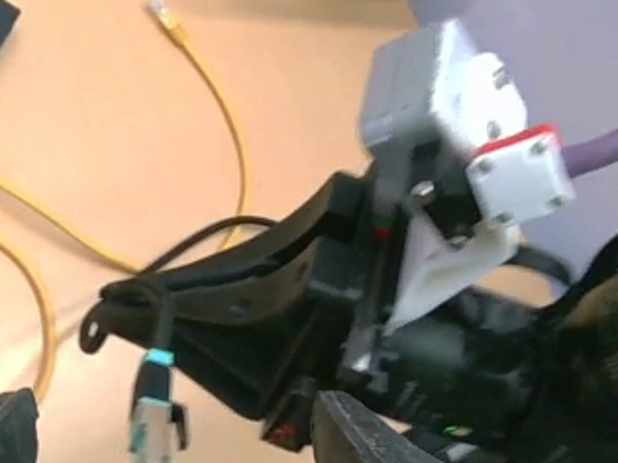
Estimate the camera's range to point x=299, y=338. (Unit: inches)
Roughly 10.0 inches
Which of point x=179, y=18 and point x=340, y=22 is at the greater distance from the camera?
Point x=340, y=22
Which is more close to camera, point x=63, y=75 or point x=291, y=169?
Point x=63, y=75
